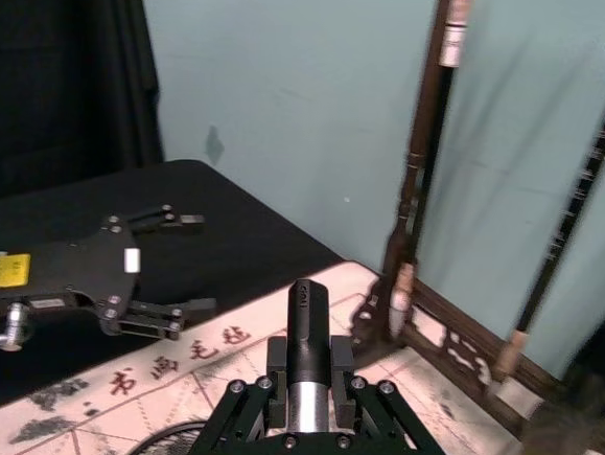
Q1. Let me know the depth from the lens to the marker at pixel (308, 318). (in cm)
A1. 16.6 cm

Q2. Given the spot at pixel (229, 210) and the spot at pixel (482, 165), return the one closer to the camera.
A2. the spot at pixel (482, 165)

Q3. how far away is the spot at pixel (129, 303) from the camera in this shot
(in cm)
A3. 29.0 cm

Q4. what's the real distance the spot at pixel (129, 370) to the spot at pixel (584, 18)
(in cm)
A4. 44.6 cm

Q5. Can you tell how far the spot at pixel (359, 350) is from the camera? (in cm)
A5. 38.0 cm

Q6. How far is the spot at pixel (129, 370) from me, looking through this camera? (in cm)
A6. 36.8 cm

